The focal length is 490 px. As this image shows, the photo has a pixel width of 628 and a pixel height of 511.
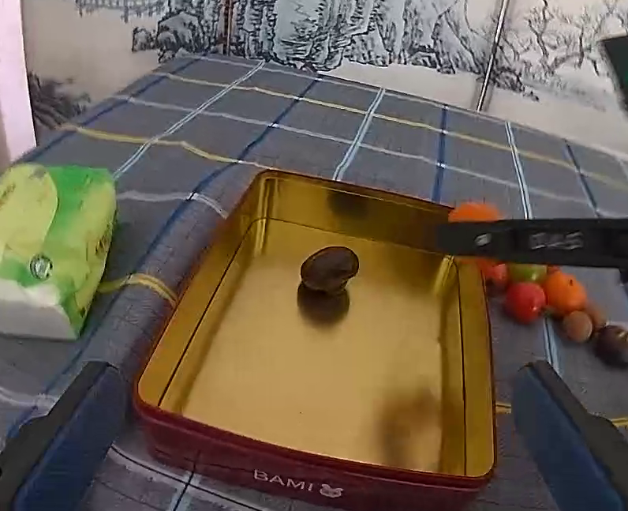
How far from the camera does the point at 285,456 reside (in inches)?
8.00

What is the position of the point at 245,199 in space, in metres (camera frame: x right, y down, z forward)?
(-0.052, -0.042, 0.366)

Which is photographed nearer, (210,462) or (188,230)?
(210,462)

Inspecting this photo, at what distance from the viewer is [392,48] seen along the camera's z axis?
2.697ft

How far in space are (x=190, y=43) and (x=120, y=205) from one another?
1.909 ft

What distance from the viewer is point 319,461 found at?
0.661 ft

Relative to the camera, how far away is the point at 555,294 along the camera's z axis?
359mm

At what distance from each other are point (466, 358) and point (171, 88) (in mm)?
558

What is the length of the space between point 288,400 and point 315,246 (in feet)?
0.495

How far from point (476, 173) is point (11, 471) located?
562 mm

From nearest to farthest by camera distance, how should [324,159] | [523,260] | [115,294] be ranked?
[523,260] < [115,294] < [324,159]

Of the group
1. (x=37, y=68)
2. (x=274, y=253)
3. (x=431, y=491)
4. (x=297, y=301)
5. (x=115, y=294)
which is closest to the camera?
(x=431, y=491)

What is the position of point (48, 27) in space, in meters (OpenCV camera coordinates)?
(-0.577, -0.483, 0.852)

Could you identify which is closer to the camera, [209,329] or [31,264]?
[31,264]

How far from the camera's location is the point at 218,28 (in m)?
0.834

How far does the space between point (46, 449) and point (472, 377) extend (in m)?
0.248

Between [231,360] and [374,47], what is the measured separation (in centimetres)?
70.7

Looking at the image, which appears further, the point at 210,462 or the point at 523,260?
the point at 210,462

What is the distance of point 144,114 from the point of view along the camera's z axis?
1.872 feet

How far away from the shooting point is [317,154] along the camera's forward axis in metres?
0.534

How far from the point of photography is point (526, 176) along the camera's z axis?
1.866ft

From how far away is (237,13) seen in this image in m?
0.814

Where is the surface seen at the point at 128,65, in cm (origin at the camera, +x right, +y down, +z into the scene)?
(-38.3, -38.7, 89.6)
